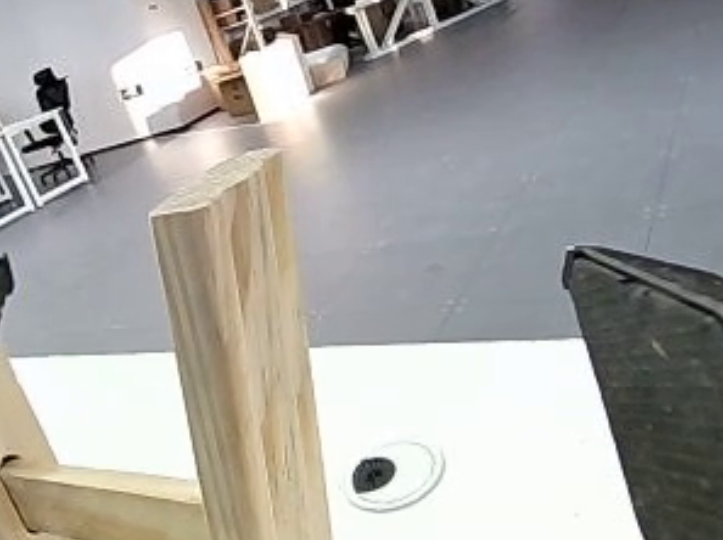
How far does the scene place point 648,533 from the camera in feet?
0.300

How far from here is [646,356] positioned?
87 mm

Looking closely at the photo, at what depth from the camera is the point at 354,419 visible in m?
0.490

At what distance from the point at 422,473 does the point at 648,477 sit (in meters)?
0.346

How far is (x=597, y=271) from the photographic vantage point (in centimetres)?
9.7

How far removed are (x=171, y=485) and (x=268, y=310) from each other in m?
0.077

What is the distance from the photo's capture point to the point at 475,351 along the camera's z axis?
518 millimetres

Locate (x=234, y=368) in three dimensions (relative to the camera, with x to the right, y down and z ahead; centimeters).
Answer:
(-3.0, 2.3, 17.2)

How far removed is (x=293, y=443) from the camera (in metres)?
0.206

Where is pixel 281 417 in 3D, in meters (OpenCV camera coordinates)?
(-0.022, 0.039, 0.198)

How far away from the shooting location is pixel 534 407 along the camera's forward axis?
448mm

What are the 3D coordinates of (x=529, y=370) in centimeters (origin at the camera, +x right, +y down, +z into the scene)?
(10.3, 6.2, 48.1)

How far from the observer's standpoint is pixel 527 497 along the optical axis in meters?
0.387

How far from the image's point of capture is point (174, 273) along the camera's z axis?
0.165 meters
